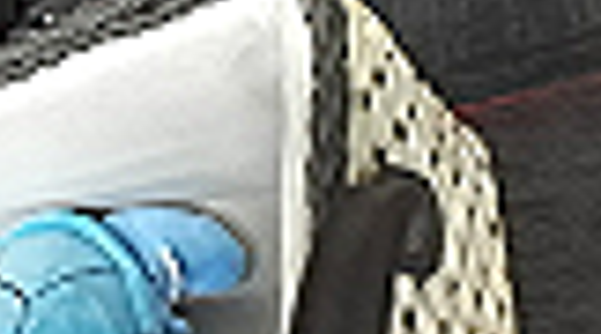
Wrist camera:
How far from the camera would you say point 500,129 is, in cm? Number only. 66.1
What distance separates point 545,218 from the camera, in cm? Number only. 63.3
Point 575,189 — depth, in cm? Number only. 62.8
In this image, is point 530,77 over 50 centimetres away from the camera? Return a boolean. true
